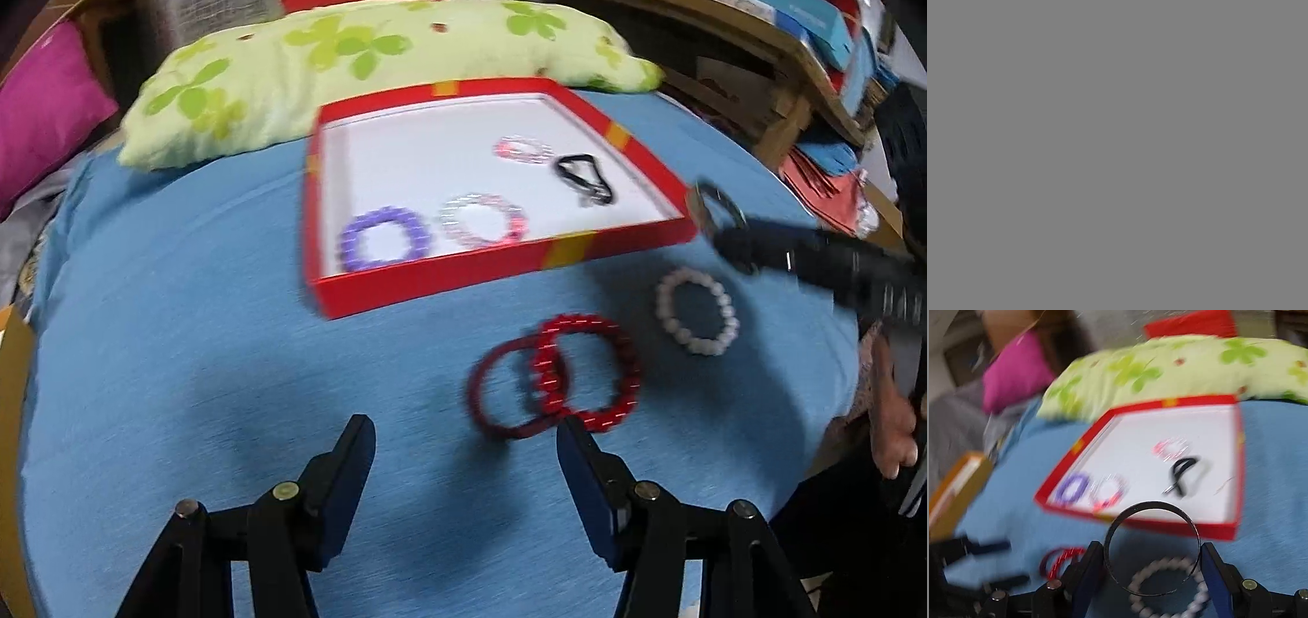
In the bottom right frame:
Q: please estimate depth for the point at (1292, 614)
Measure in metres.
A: Roughly 0.038 metres.
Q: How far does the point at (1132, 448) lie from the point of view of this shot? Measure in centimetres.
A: I'd estimate 31.9 centimetres.
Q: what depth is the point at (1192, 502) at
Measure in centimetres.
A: The point at (1192, 502) sits about 19.7 centimetres away.
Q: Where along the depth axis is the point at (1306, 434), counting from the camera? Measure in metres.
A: 0.213 metres, roughly.
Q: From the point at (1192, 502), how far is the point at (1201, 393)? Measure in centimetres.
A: My estimate is 26.2 centimetres.
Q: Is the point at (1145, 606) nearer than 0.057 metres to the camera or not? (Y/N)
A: N.
